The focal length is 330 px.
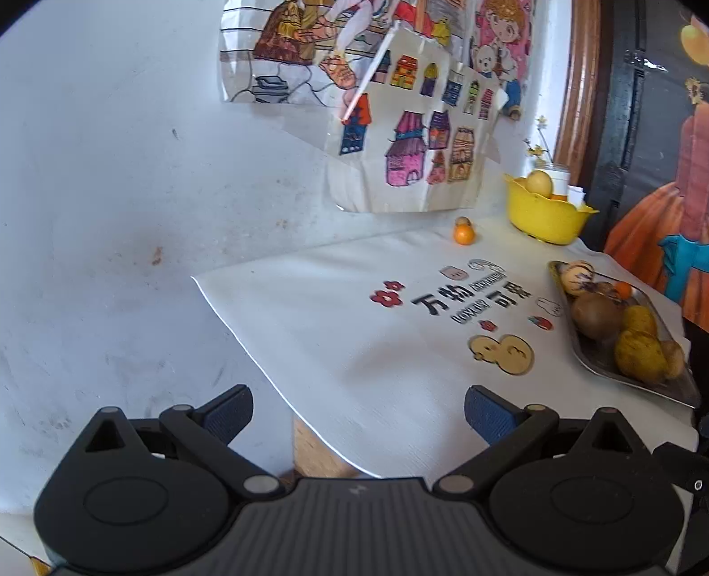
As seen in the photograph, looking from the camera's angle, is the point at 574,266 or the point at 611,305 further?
the point at 574,266

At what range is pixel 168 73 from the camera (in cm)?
21.4

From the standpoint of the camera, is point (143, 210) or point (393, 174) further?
point (393, 174)

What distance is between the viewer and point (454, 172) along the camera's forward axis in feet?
1.72

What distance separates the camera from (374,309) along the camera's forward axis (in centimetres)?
31.0

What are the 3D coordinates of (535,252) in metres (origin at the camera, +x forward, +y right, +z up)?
(0.532, 0.324, 0.068)

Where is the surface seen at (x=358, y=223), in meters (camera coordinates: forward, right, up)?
(0.449, 0.006, 0.088)

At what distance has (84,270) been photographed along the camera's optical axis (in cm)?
24.0

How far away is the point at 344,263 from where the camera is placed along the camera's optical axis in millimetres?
385

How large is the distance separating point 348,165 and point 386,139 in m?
0.07

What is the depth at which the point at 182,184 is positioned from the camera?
0.28m

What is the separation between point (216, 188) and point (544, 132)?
73.2 centimetres

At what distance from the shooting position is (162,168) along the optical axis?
256mm

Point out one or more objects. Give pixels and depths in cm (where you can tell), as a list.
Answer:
- yellow bowl (546, 216): 54.9 cm
- metal tray (593, 362)

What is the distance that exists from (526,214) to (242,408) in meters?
0.63

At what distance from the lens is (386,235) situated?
486 millimetres

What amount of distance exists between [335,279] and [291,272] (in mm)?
48
